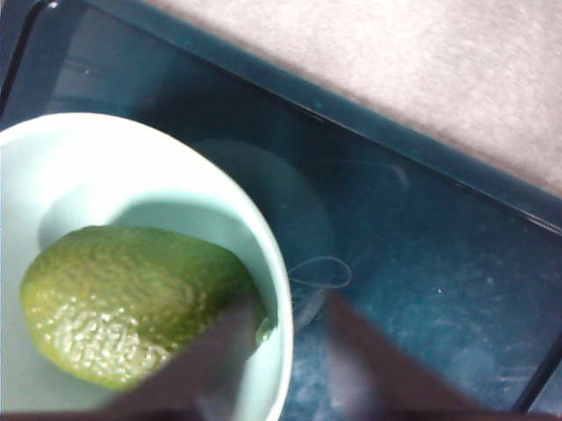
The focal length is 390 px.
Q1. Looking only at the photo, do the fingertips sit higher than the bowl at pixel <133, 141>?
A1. no

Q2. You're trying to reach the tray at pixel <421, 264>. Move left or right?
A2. right

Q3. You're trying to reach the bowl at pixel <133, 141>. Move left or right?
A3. left

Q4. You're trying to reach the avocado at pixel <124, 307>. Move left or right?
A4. left

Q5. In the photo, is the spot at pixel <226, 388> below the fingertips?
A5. yes

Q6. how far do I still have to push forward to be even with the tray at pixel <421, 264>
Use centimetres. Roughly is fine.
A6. 3 centimetres

